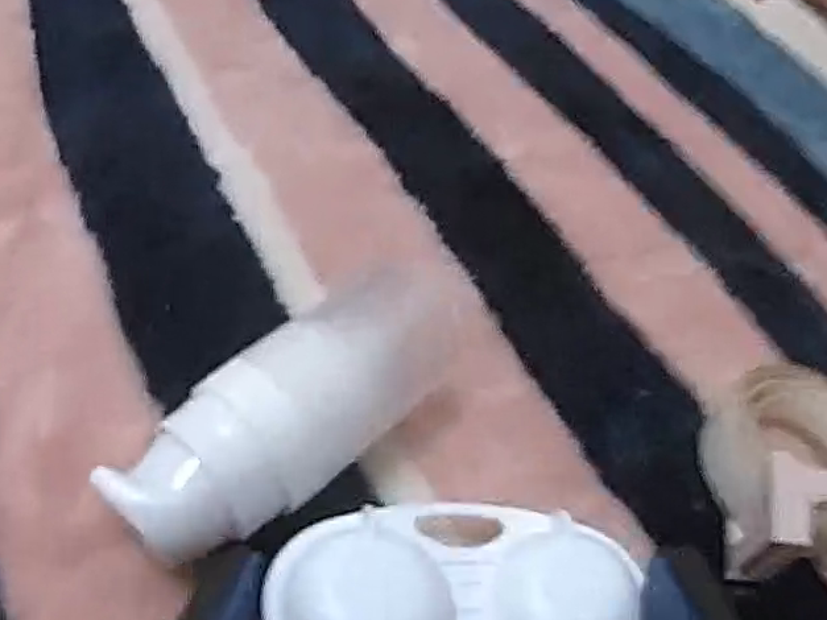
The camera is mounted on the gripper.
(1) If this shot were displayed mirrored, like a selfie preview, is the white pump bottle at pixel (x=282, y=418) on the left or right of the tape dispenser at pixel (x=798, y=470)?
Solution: Right.
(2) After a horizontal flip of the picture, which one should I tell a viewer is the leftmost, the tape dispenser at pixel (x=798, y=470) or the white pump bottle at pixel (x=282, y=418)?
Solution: The tape dispenser.
